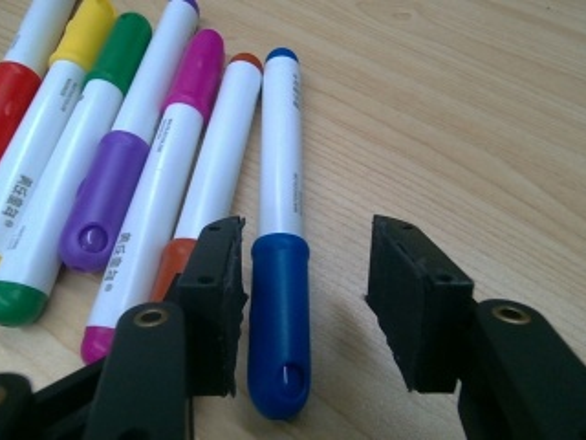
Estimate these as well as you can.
The camera's distance to the spot at [312, 76] is greater than its distance to the spot at [535, 330] by 110 millimetres.
Ranking the blue marker at [281, 193] and the spot at [433, 334] by depth, the farther comes out as the blue marker at [281, 193].
In this image, the depth of the spot at [467, 299] is roughly 68 millimetres.
The range from the camera to the spot at [484, 81] is 177 millimetres.
Between the spot at [59, 134] and the spot at [482, 378], the one more in the foreground is the spot at [482, 378].
